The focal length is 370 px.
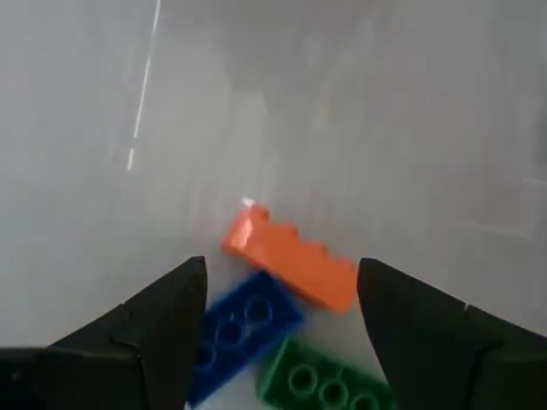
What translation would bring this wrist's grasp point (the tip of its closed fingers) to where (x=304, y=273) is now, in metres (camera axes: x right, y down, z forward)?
(0.011, 0.011, 0.056)

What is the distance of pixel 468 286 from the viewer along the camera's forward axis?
21.5 cm

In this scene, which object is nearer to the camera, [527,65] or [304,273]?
[304,273]

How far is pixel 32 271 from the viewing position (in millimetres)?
171

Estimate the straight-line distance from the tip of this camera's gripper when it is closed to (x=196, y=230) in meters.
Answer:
0.09

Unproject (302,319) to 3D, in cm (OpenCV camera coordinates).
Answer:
(1.3, 5.2, 16.9)

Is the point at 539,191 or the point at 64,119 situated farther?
the point at 539,191

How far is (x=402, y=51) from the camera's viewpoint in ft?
0.76

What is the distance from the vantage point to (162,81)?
0.650ft

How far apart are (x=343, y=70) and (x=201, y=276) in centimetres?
17.1

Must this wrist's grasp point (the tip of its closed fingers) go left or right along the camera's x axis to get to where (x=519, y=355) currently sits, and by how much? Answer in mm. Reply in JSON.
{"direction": "right", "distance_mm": 33}

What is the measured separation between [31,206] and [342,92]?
7.04 inches

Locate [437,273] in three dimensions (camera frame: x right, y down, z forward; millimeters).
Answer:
(92, 39, 212)

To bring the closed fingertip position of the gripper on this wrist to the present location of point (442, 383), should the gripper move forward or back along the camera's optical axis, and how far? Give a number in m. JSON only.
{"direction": "back", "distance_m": 0.040}

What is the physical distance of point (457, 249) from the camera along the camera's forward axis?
21.7 centimetres

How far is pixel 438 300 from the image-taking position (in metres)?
0.08

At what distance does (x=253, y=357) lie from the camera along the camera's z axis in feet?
0.54

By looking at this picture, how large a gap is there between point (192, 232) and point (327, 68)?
0.12 m

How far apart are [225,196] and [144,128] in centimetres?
5.6

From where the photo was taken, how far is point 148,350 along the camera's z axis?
0.06 m

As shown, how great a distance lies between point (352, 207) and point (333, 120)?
2.03 inches

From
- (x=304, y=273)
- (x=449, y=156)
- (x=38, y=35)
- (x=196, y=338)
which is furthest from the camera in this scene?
(x=449, y=156)

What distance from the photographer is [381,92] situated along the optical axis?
22.3 cm

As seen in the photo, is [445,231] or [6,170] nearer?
[6,170]

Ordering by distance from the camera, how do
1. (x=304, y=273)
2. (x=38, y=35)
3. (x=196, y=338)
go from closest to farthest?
(x=196, y=338)
(x=304, y=273)
(x=38, y=35)

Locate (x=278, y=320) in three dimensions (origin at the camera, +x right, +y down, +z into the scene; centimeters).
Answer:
(0.2, 5.2, 16.6)

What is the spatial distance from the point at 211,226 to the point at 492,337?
14.6 centimetres
